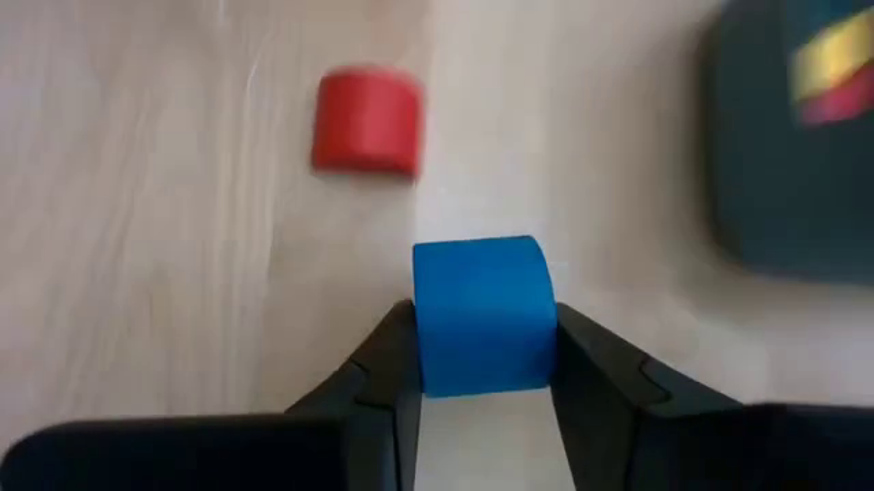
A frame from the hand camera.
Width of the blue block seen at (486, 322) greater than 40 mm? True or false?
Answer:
False
